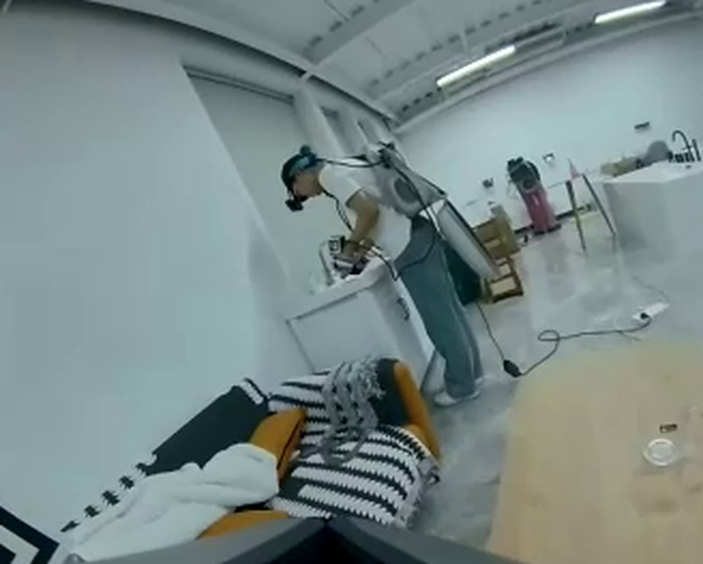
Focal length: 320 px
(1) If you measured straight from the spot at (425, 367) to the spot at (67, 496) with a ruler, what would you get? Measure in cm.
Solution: 167.8 centimeters
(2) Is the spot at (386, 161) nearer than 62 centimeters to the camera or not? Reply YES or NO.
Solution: NO
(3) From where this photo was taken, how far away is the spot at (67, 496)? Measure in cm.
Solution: 54.6 centimeters
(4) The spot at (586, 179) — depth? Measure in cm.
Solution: 298.7 centimeters
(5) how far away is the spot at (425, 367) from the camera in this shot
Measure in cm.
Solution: 173.3 centimeters
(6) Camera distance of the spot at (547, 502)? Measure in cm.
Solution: 38.3 centimeters
